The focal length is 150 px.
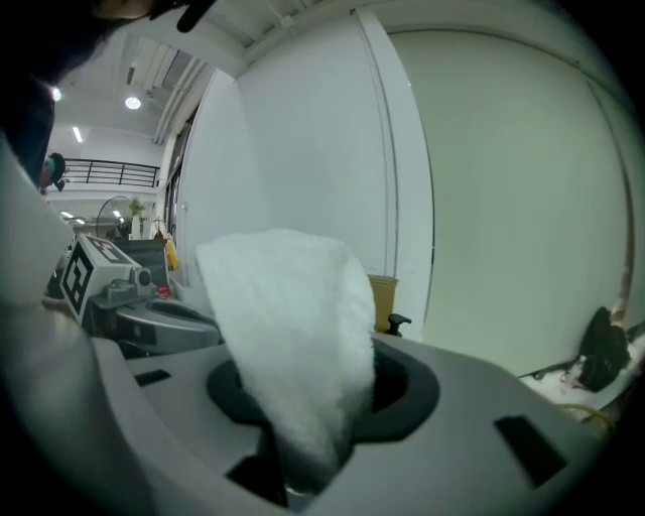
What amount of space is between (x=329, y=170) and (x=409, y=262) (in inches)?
15.56

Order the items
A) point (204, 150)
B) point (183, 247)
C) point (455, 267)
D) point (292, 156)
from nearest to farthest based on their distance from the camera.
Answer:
point (455, 267) < point (292, 156) < point (204, 150) < point (183, 247)

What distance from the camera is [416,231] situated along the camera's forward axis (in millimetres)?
358

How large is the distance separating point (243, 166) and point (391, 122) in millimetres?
753

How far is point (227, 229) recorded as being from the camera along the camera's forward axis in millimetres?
815

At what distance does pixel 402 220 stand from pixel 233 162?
3.226ft

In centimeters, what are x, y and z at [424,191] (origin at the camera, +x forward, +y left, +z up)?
(33.8, -27.0, 16.5)

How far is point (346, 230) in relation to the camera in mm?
476

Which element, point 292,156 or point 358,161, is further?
point 292,156

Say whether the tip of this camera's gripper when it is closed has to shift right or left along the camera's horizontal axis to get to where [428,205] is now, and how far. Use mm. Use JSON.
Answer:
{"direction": "right", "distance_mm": 285}

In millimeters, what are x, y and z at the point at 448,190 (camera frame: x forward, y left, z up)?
(423, -452, 227)

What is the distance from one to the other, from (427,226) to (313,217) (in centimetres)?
36.0

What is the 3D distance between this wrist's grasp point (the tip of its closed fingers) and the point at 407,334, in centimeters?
41.3

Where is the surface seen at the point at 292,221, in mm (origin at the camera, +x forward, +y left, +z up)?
(575, 113, 131)

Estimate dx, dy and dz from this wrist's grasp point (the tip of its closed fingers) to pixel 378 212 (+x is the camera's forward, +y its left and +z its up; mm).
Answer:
(319, -174, 179)

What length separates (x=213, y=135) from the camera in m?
0.962

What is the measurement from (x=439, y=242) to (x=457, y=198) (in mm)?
177

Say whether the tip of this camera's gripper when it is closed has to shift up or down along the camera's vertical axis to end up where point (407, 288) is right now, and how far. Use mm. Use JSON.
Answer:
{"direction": "down", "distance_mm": 40}

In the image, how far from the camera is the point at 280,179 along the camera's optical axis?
0.595m

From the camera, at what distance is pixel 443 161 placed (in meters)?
0.418

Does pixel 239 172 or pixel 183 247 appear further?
pixel 183 247

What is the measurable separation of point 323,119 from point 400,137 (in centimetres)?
32.5

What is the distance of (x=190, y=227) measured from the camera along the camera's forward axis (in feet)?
3.855

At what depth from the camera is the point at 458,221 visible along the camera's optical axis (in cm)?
41.9

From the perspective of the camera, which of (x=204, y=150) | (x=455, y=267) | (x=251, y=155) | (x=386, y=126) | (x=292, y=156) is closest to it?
(x=386, y=126)

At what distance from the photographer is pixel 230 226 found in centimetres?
79.6

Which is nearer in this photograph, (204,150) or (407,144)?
(407,144)
